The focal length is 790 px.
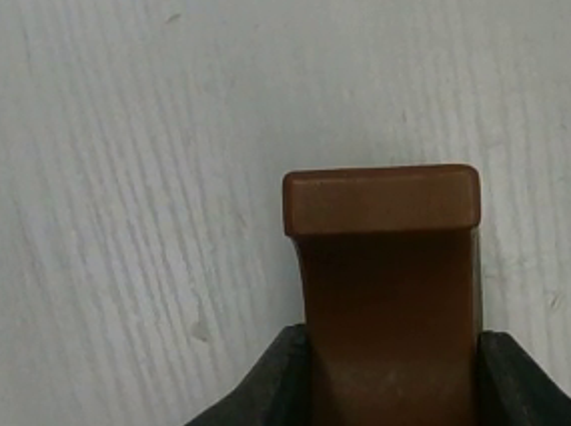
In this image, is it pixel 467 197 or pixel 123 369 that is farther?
pixel 123 369

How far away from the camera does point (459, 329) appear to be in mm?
130

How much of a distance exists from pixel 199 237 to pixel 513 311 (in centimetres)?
7.4

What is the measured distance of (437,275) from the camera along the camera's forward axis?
0.129 metres

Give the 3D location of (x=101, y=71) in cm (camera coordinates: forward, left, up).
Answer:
(17.9, 3.9, 3.1)

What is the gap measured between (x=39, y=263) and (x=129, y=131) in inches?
1.37

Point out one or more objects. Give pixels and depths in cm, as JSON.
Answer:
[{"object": "brown block", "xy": [379, 203], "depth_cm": 12.2}]

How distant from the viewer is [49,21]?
0.587ft

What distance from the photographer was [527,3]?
17.4cm

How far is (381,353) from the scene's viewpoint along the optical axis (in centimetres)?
13.1

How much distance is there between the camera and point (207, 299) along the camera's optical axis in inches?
7.10

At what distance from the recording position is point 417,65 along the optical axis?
176 millimetres

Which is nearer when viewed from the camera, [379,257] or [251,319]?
[379,257]

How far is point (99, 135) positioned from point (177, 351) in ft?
0.165

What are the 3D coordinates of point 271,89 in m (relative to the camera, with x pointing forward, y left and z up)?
(0.178, 0.003, 0.027)

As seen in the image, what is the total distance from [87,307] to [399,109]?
0.269 feet

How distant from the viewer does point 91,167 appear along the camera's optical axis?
180 millimetres
